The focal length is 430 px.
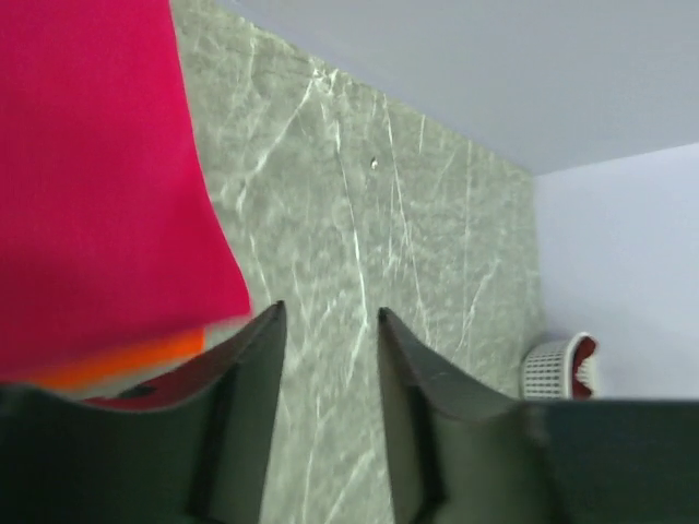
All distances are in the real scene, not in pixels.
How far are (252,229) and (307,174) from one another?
0.280 feet

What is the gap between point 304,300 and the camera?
1.227ft

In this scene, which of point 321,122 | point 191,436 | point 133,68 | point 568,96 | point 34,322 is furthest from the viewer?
point 568,96

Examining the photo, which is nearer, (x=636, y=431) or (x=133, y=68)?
(x=636, y=431)

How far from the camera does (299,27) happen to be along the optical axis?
1.224ft

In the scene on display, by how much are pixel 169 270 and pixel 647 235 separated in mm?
914

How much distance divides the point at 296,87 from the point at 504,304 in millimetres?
530

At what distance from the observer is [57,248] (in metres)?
0.188

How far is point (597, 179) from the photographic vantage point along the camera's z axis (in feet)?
2.902

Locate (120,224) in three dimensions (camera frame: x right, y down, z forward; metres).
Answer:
(-0.112, -0.020, 0.209)

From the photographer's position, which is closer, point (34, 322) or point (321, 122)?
point (34, 322)

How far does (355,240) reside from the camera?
17.15 inches

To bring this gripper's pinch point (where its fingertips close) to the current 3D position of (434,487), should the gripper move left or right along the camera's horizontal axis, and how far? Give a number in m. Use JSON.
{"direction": "right", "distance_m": 0.018}

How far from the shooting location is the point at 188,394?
0.238 feet

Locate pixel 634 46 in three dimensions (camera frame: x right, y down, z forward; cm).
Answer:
(30.2, -23.0, 44.6)

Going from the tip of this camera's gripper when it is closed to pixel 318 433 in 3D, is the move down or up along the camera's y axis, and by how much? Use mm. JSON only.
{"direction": "down", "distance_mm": 131}

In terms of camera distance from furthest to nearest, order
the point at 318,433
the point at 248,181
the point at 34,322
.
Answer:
the point at 318,433, the point at 248,181, the point at 34,322

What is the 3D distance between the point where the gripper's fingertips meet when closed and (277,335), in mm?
25

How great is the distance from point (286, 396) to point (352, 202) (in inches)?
7.89

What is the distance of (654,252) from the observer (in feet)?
2.704

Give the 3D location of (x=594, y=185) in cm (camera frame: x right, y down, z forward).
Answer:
(51.8, -16.7, 88.9)

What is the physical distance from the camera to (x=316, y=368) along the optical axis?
0.378 meters

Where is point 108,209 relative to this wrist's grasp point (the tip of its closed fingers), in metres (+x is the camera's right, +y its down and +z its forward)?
(-0.110, -0.045, 0.056)

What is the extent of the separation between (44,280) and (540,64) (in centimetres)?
50.5

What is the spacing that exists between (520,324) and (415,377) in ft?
2.573

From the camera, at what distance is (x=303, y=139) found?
389mm
